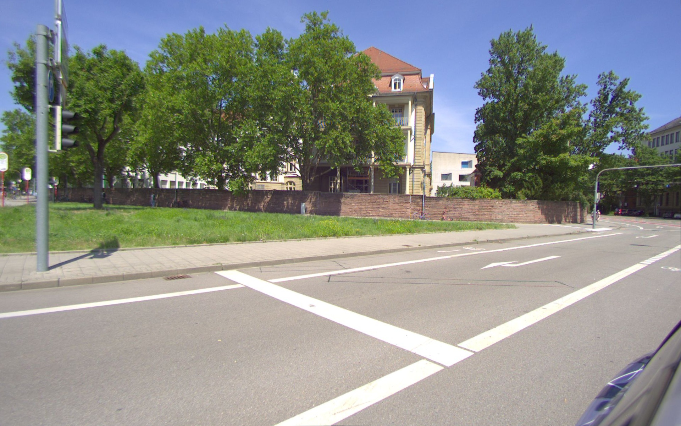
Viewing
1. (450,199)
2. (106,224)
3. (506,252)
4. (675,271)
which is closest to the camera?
(675,271)

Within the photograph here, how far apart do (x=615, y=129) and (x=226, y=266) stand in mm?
40504

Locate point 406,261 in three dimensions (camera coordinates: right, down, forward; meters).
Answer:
(2.01, 1.44, 9.98)

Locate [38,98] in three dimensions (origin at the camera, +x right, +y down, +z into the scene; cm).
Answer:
(-575, -206, 680)

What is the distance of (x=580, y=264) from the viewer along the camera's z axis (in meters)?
9.90

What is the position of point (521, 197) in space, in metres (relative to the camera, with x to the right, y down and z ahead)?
(22.31, -1.30, 42.33)

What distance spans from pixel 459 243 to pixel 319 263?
8.06 metres

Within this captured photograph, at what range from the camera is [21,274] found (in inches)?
261

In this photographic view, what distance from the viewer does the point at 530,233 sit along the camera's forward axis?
2038 centimetres

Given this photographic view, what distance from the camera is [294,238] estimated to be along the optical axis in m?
13.1

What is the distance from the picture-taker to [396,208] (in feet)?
111

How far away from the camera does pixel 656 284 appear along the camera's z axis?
7242 millimetres

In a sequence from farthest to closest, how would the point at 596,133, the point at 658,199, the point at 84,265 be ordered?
the point at 658,199
the point at 596,133
the point at 84,265

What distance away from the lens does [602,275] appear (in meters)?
8.24

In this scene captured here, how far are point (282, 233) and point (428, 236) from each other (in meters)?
7.09

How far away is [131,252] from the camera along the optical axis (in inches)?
364

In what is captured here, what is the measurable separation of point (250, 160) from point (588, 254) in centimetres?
2626

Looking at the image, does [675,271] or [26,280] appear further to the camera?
[675,271]

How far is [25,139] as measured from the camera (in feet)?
154

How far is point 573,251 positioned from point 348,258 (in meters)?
8.84

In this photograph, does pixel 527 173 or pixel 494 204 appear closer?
pixel 494 204

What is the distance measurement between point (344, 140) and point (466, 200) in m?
13.0

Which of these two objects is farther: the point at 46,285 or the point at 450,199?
the point at 450,199
